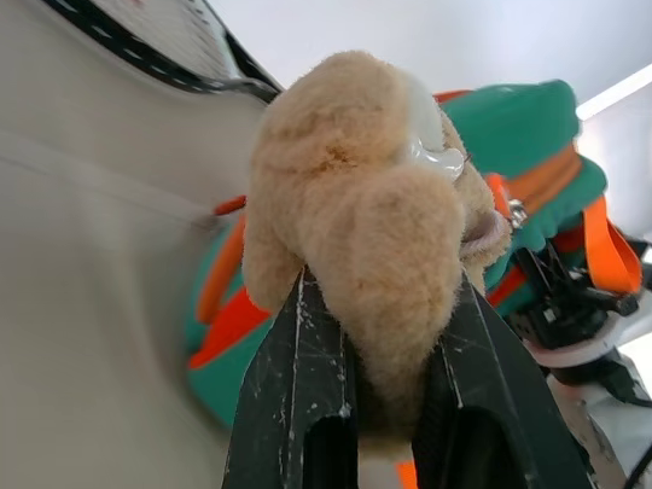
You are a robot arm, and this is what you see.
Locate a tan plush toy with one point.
column 361, row 221

